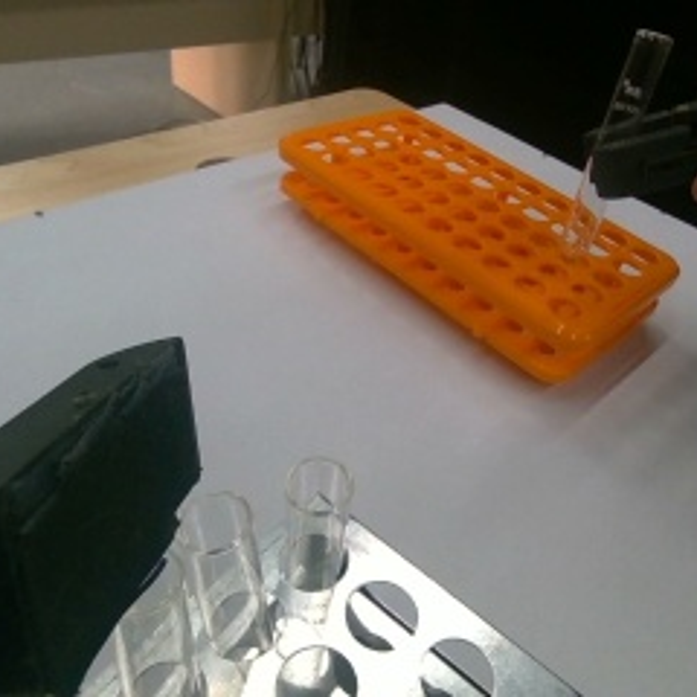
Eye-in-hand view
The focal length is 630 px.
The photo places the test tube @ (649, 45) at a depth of 24 cm.
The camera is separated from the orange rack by 38 cm.
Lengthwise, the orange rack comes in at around 25 cm.
